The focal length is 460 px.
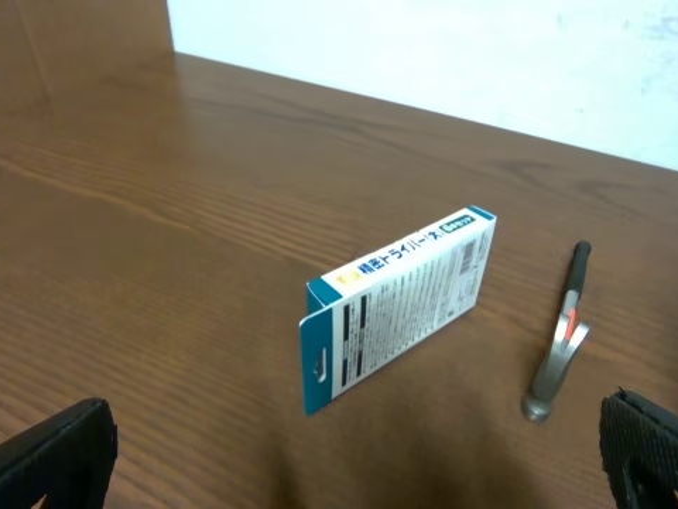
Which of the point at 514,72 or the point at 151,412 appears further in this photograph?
the point at 514,72

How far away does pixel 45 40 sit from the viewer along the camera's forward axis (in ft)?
1.763

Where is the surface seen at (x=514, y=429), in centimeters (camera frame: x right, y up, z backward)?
(10.3, -10.2, -25.9)

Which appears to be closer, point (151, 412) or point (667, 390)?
point (151, 412)

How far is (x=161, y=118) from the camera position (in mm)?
543

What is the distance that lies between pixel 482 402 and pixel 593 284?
0.531 ft

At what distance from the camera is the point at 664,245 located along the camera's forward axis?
0.405 meters

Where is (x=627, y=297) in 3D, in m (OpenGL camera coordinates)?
(0.231, -0.034, -0.348)

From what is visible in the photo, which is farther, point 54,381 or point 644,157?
point 644,157

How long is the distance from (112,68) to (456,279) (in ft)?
1.876

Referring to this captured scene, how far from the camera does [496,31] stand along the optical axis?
20.41 inches

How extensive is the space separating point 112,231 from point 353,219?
197 millimetres

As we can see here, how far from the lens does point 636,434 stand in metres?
0.079

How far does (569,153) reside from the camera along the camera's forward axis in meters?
0.537

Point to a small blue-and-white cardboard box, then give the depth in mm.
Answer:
[399, 304], 262 mm

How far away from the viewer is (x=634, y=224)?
42.9 centimetres

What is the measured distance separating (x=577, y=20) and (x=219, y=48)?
1.600ft

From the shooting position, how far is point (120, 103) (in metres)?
0.566
